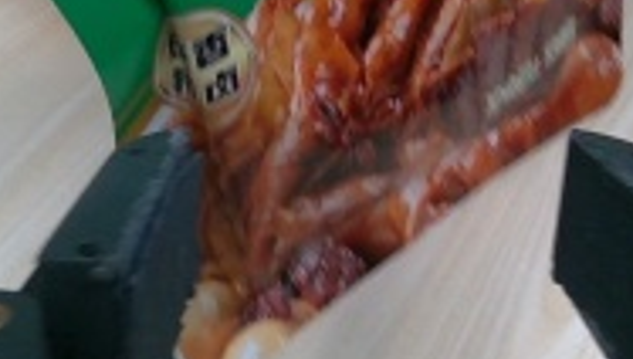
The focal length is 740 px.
Q1. I'm trying to figure out how much farther back the point at (367,306) is than the point at (245,225). Any idea? No need to be exact.
A1. Close to 3 cm.

Q2. I'm trying to figure out how much farther back the point at (269,194) is than the point at (66,286). Any idea? No need to be exact.
A2. Close to 10 cm.

Q3. I'm trying to figure out how much farther back the point at (18,25) is than the point at (49,320). Any idea? No need to be exact.
A3. Close to 18 cm.

